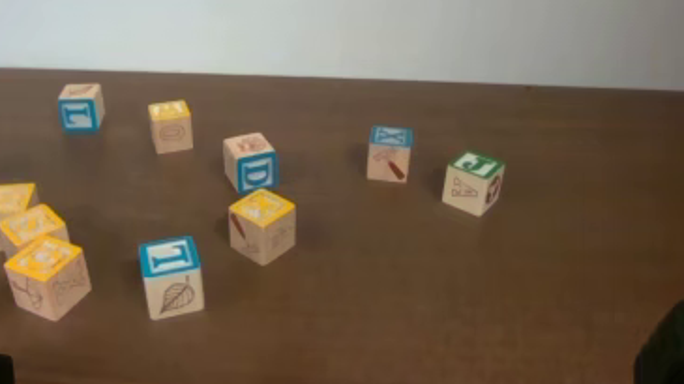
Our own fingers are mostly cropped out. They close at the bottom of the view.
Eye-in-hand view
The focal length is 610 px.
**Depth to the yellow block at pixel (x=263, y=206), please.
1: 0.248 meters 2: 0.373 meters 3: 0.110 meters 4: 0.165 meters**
2: 0.373 meters

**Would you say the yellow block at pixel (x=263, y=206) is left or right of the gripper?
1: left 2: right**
1: left

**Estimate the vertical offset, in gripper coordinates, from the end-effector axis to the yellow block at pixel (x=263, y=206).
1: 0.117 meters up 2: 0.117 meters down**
2: 0.117 meters down

